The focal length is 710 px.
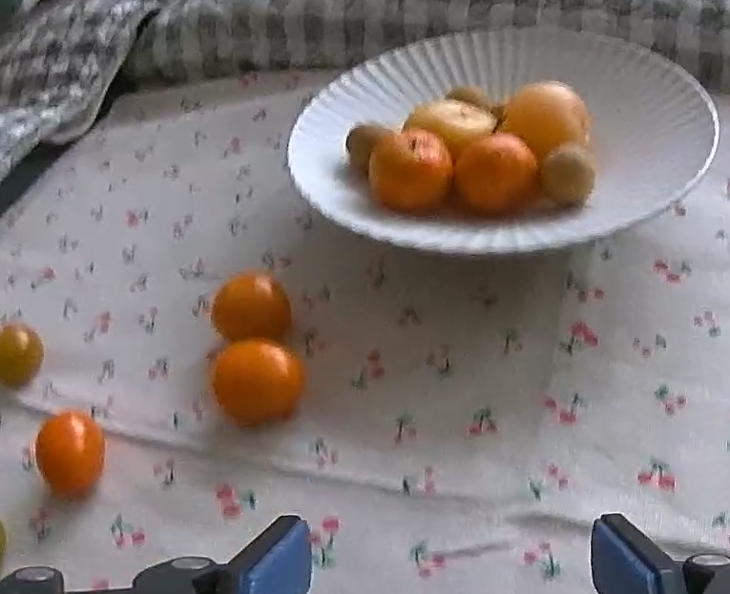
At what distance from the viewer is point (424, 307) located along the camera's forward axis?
313mm

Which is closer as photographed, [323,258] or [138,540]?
[138,540]

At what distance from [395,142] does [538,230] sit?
0.075 metres

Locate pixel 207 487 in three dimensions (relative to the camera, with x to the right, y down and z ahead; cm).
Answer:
(-6.3, 7.3, 26.7)

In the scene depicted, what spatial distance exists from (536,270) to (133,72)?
1.310ft

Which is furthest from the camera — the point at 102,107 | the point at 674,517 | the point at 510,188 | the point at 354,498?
the point at 102,107

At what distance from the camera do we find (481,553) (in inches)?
8.80

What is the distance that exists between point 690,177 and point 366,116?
7.18 inches

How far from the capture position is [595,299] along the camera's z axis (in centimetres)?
29.6

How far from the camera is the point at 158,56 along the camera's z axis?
1.743ft

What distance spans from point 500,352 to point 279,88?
0.296 m

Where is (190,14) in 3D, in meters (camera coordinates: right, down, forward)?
(-0.140, -0.221, 0.516)

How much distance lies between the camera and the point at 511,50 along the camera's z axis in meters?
0.407

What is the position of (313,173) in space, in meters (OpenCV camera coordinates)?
(-0.025, -0.059, 0.338)

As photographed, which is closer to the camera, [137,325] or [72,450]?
[72,450]

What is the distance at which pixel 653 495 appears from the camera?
227mm

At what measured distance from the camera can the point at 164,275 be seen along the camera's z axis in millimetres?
370

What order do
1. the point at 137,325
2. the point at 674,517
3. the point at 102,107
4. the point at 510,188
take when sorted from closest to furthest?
the point at 674,517, the point at 510,188, the point at 137,325, the point at 102,107

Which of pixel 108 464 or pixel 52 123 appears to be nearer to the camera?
pixel 108 464

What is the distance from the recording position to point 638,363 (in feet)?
0.885

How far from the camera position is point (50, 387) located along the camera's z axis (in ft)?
1.073

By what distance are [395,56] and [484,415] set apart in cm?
24.3
